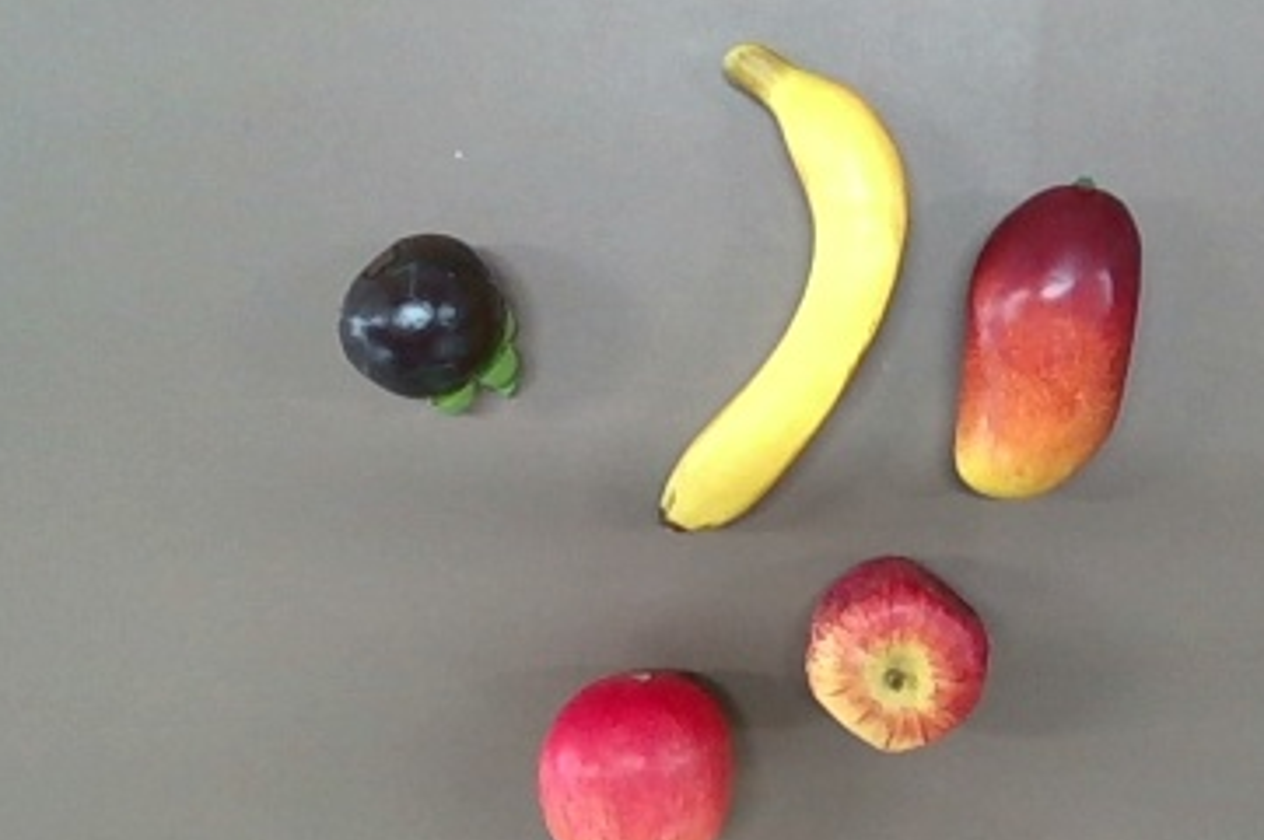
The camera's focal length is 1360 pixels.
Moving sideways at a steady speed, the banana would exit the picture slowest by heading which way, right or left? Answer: left
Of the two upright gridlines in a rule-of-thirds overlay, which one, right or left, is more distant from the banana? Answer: left
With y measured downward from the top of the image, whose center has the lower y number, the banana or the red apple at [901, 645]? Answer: the banana
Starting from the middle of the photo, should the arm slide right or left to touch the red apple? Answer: right
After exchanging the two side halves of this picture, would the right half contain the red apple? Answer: no
